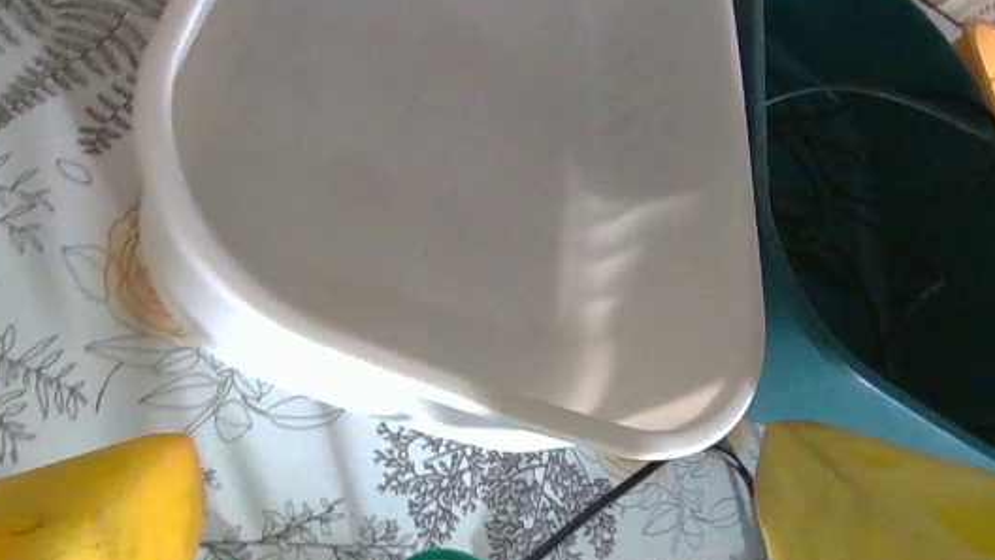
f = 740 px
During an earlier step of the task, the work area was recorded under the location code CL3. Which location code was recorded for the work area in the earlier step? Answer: Location code CL3.
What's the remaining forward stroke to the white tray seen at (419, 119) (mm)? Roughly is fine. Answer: 165
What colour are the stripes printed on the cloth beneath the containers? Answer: The cloth has a plant pattern, not stripes.
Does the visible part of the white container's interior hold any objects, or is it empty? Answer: The visible part of its interior is empty.
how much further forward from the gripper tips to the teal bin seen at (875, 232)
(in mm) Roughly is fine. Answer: 248
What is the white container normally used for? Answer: It is normally used for holding or storing items.
